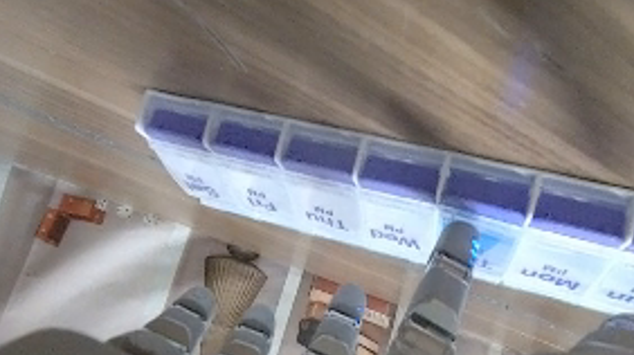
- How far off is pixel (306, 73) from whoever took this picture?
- 16.6 centimetres.
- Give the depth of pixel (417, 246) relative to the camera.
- 20.9 centimetres.
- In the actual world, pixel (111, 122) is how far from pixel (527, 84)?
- 22.9 centimetres.
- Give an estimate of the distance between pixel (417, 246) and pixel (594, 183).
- 7.1 centimetres.
